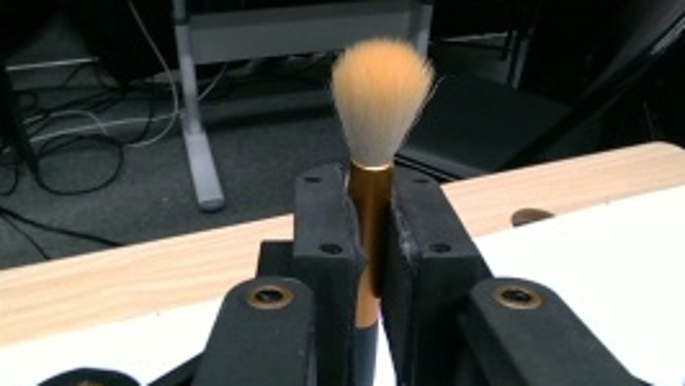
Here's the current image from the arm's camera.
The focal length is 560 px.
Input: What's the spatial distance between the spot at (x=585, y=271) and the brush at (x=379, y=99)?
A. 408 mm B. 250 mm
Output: A
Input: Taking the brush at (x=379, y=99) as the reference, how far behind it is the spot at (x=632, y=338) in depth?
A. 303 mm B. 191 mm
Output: A
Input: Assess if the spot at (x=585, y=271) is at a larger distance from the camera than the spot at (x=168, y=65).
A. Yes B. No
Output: B
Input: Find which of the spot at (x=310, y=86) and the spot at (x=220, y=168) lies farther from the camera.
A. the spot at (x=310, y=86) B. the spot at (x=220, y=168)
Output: A
